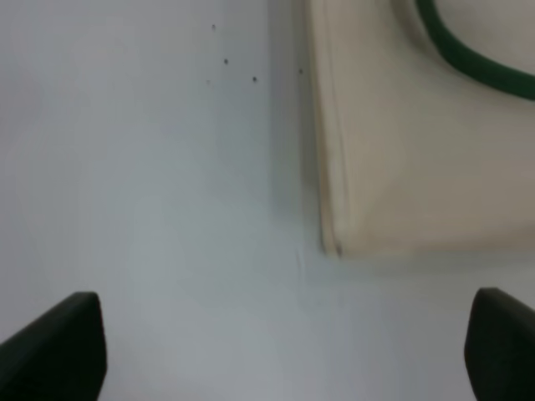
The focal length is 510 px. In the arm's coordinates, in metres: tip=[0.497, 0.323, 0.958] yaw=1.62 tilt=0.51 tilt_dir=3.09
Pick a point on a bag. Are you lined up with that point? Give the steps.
Bag: pixel (418, 167)
Where the gripper would land: (258, 279)
Offset right in the image ≈ 0.104 m
Offset up in the image ≈ 0.073 m
Image right, in the arm's axes = (cos(yaw), sin(yaw)) = (cos(1.62), sin(1.62)) = (-0.049, 0.999)
Image up, in the arm's axes = (-sin(yaw), cos(yaw)) = (-0.999, -0.049)
Move = offset right * image right + offset up * image up = 0.104 * (-0.049, 0.999) + 0.073 * (-0.999, -0.049) = (-0.078, 0.100) m
New position = tip + move = (0.497, 0.323) + (-0.078, 0.100) = (0.419, 0.423) m
Length of the move = sqrt((-0.078)^2 + 0.100^2) = 0.127 m
Lined up (within 0.02 m)? 0.127 >= 0.02, so no
